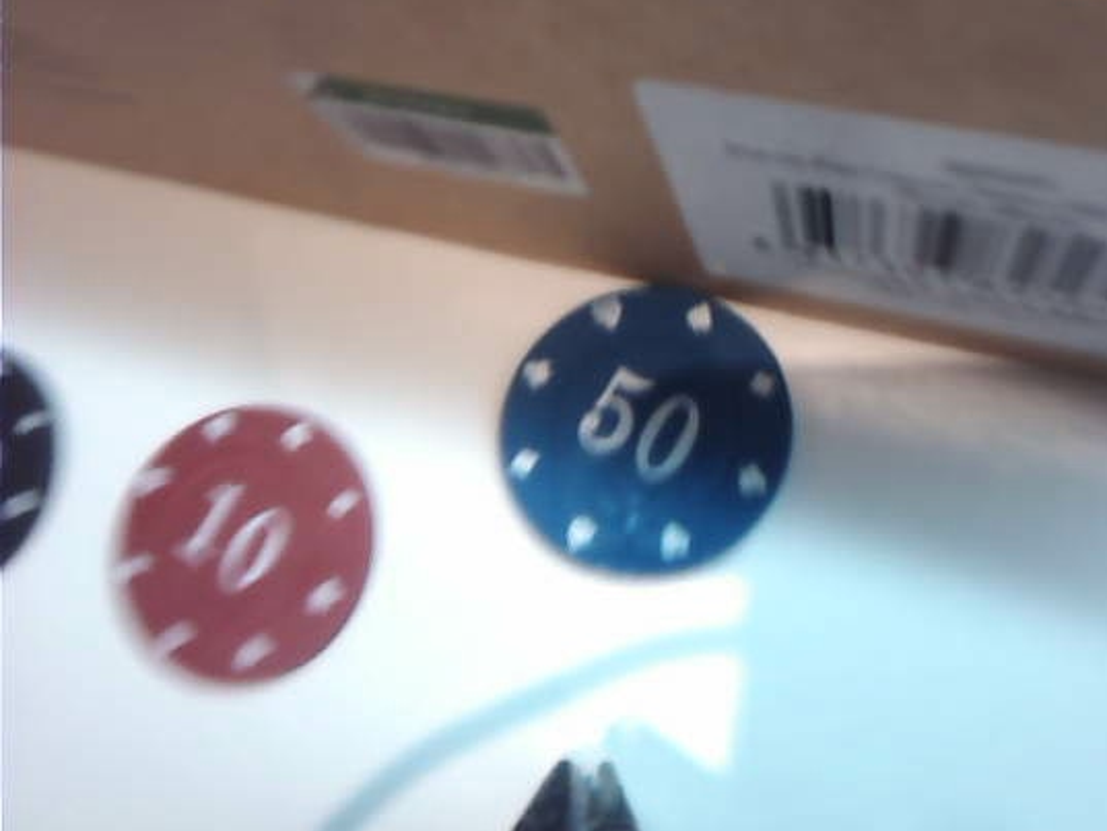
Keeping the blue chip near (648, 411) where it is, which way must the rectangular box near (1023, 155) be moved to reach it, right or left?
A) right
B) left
B
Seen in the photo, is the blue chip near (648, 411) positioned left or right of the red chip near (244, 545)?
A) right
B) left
A
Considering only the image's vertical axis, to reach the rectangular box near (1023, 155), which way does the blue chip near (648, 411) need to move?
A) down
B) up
B
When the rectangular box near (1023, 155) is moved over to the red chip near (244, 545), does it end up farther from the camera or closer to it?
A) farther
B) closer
A
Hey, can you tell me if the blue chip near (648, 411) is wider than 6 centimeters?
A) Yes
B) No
B
